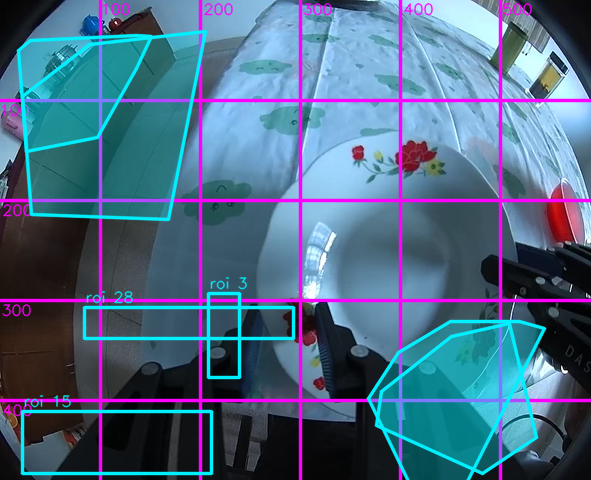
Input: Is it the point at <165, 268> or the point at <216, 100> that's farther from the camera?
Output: The point at <216, 100>
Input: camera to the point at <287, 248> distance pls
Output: 12.3 cm
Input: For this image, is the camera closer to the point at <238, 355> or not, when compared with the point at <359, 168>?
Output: Yes
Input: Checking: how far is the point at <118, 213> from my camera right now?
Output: 115.3 cm
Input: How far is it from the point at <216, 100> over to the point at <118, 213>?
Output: 139.3 cm
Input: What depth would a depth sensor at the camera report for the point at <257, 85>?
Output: 22.1 cm
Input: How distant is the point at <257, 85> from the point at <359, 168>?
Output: 20.2 cm
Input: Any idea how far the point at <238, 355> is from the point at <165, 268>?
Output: 14.9 cm
